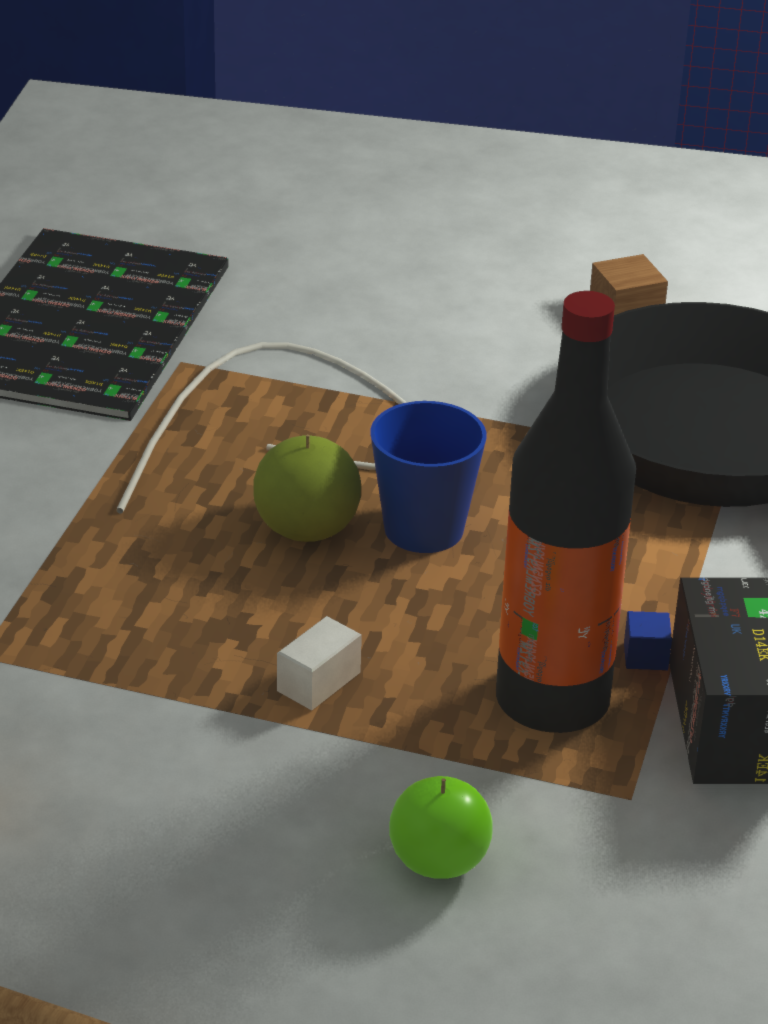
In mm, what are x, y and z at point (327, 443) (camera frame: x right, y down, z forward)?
(-40, -48, 1657)

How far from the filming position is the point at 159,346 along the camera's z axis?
1865 millimetres

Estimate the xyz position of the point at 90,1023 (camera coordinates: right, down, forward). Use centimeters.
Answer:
(-16.0, 27.9, 128.0)

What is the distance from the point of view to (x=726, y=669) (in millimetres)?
1460

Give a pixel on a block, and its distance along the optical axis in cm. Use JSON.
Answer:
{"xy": [319, 663], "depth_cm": 151.5}

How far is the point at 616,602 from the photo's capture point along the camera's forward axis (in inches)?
58.21

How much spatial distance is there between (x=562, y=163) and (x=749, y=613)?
757mm

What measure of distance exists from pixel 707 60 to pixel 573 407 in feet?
5.023

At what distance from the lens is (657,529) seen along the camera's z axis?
1.701 meters

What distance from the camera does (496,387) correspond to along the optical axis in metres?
1.848

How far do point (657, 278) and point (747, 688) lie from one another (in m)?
0.543

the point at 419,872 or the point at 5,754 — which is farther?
the point at 5,754

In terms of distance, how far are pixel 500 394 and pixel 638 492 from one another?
0.528 ft

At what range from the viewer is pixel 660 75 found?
4337mm

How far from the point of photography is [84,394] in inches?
71.14

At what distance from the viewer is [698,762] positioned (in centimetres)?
147.2

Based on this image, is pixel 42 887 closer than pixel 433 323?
Yes

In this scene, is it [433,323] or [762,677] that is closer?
[762,677]
